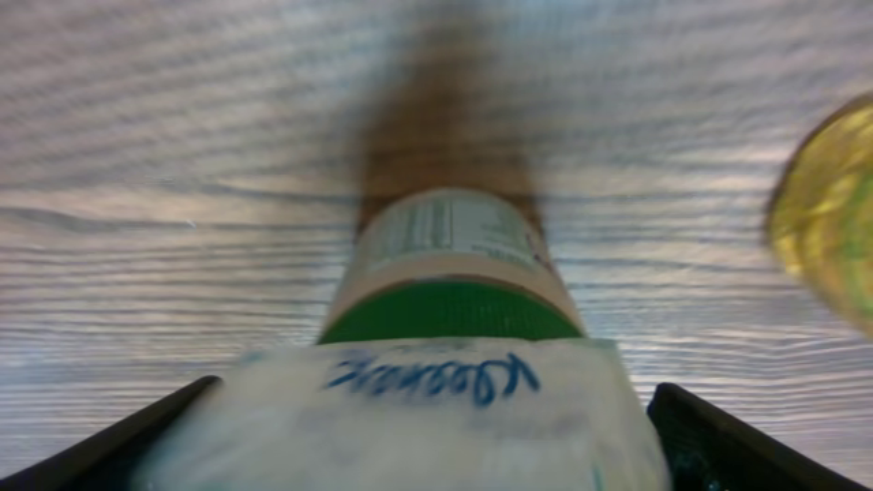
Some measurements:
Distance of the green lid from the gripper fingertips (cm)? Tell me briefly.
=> About 2.4 cm straight-line.
